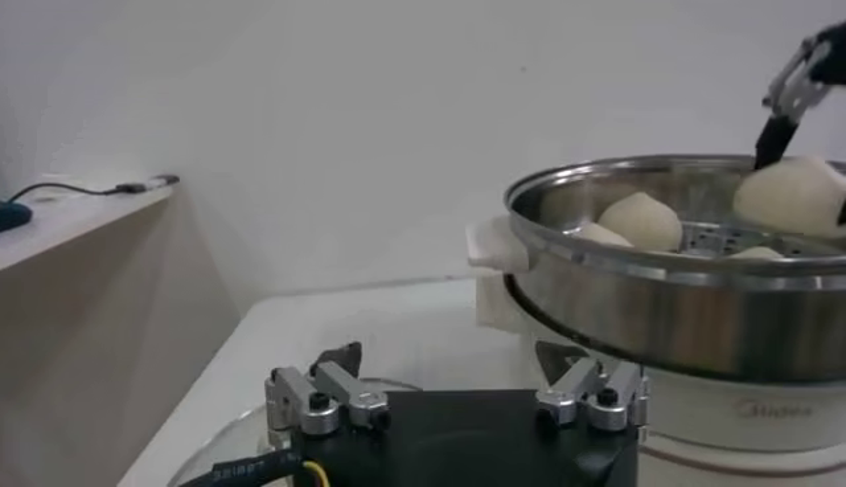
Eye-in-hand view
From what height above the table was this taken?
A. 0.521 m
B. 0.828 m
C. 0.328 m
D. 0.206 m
C
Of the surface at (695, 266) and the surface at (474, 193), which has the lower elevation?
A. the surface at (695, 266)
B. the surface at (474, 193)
B
